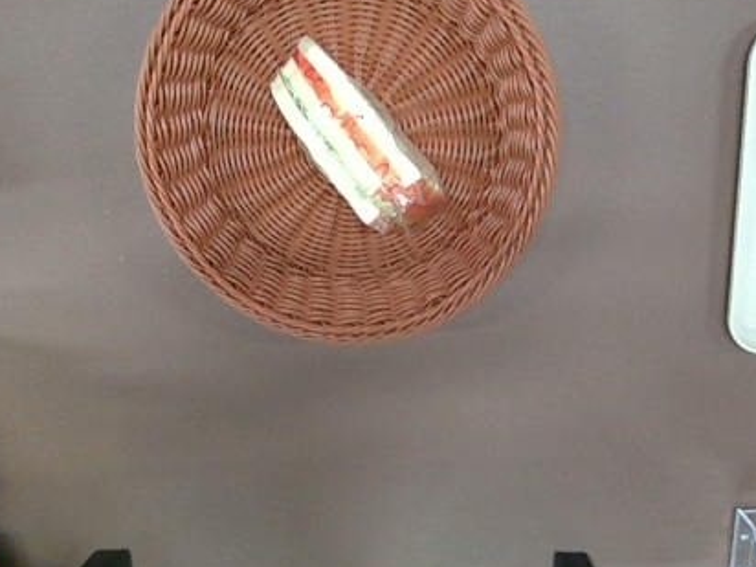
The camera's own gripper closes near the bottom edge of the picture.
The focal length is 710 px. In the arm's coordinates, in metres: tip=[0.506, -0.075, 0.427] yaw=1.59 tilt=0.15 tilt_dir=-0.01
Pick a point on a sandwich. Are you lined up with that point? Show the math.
Sandwich: at (351, 134)
Going straight down, the gripper lands at: (384, 237)
Error right in the picture: about -0.016 m
Error up in the picture: about 0.081 m
Picture right, in the arm's axes = (cos(yaw), sin(yaw)) = (cos(1.59), sin(1.59)) = (-0.019, 1.000)
Picture up, in the arm's axes = (-sin(yaw), cos(yaw)) = (-1.000, -0.019)
Move = error right * picture right + error up * picture up = -0.016 * (-0.019, 1.000) + 0.081 * (-1.000, -0.019) = (-0.081, -0.018) m
Target = tip + move = (0.506, -0.075) + (-0.081, -0.018) = (0.425, -0.093) m
Distance to move = sqrt((-0.081)^2 + (-0.018)^2) = 0.083 m
Lined up (within 0.02 m)? 0.083 >= 0.02, so no
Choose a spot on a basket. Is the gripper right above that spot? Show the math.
Basket: at (252, 233)
Going straight down, the gripper lands at: (384, 237)
Error right in the picture: about -0.102 m
Error up in the picture: about 0.004 m
Picture right, in the arm's axes = (cos(yaw), sin(yaw)) = (cos(1.59), sin(1.59)) = (-0.019, 1.000)
Picture up, in the arm's axes = (-sin(yaw), cos(yaw)) = (-1.000, -0.019)
Move = error right * picture right + error up * picture up = -0.102 * (-0.019, 1.000) + 0.004 * (-1.000, -0.019) = (-0.002, -0.102) m
Target = tip + move = (0.506, -0.075) + (-0.002, -0.102) = (0.504, -0.177) m
Distance to move = sqrt((-0.002)^2 + (-0.102)^2) = 0.102 m
Lined up (within 0.02 m)? 0.102 >= 0.02, so no
